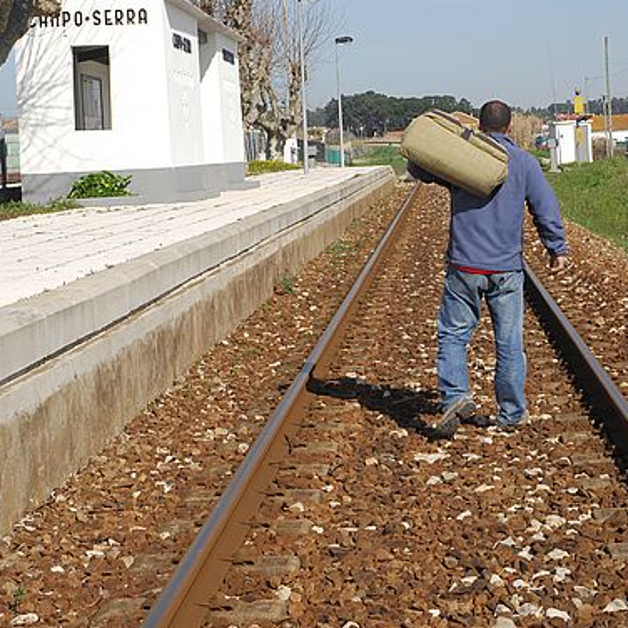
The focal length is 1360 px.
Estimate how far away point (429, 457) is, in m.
7.617
